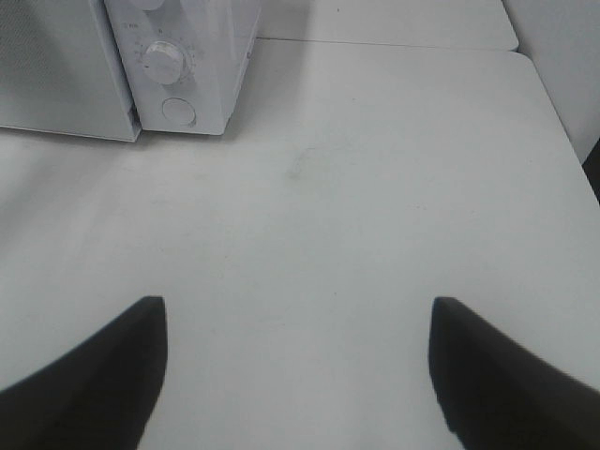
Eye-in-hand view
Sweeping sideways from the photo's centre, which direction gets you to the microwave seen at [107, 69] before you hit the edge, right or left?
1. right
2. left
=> 2. left
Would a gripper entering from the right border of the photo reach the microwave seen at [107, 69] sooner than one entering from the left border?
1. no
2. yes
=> 1. no
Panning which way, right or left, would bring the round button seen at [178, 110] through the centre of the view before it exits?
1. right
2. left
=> 2. left
